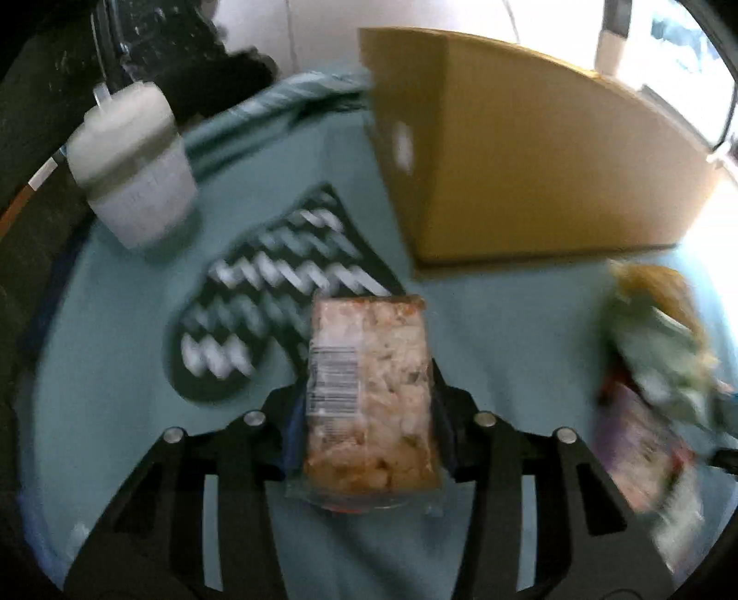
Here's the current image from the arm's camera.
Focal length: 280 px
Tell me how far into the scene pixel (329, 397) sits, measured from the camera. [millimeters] Around 90 millimeters
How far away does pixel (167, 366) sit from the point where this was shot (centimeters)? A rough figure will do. Around 13 centimeters
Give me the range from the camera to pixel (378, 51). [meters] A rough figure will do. Around 0.13 meters
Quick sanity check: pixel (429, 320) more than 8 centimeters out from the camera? Yep
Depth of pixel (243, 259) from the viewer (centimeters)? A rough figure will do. Around 16 centimeters
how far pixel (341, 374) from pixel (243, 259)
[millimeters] Around 109 millimeters
